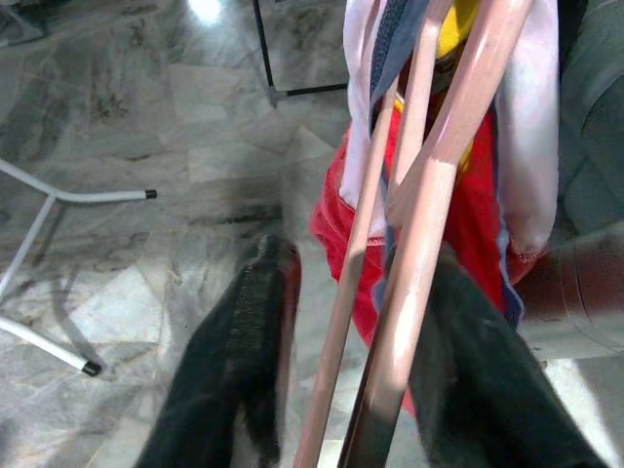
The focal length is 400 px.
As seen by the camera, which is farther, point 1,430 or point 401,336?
point 1,430

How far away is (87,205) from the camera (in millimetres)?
1140

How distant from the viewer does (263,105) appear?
1.295 meters

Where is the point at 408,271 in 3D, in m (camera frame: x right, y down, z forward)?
(0.016, 0.007, 0.068)

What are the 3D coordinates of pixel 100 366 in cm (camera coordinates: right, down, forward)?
(-47.7, 29.6, 87.1)

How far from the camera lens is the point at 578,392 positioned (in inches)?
29.05

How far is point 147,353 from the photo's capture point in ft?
2.869

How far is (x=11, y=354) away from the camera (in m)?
0.916

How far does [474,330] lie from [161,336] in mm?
935

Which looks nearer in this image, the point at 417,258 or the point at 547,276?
the point at 417,258

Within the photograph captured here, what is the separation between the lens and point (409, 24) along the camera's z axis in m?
0.174

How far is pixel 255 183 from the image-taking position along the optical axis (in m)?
1.105

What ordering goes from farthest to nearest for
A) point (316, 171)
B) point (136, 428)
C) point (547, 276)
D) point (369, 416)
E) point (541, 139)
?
point (316, 171) > point (136, 428) > point (547, 276) > point (541, 139) > point (369, 416)

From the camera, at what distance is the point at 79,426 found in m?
0.811

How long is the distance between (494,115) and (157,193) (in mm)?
1074

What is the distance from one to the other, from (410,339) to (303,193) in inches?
39.56

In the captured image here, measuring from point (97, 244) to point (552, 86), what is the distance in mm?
1115

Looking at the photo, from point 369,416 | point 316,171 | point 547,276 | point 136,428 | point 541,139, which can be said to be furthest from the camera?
point 316,171

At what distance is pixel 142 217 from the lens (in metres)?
1.085

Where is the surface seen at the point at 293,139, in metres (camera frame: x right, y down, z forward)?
(-0.067, -0.277, 1.188)

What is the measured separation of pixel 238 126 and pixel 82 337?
0.736m

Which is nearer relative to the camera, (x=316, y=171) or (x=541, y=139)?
(x=541, y=139)

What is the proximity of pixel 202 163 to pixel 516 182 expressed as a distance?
1067mm
